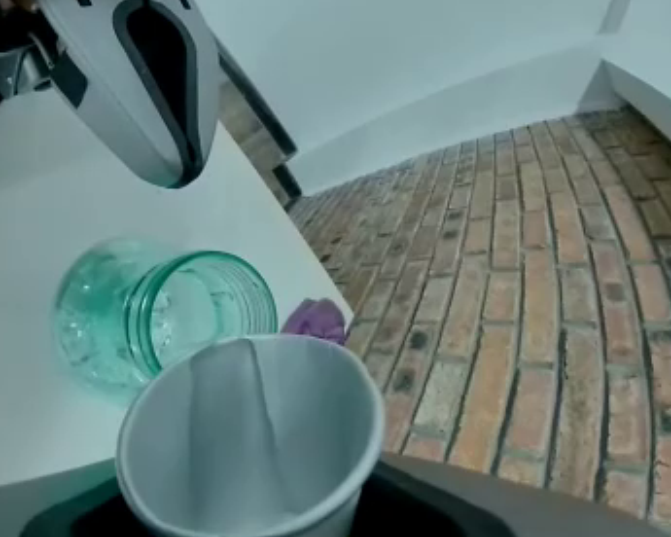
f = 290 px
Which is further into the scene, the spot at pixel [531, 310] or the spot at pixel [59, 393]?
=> the spot at pixel [531, 310]
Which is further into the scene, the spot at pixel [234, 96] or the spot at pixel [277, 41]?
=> the spot at pixel [234, 96]
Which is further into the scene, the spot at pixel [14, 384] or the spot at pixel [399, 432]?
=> the spot at pixel [399, 432]
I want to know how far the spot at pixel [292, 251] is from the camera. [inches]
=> around 18.8 inches
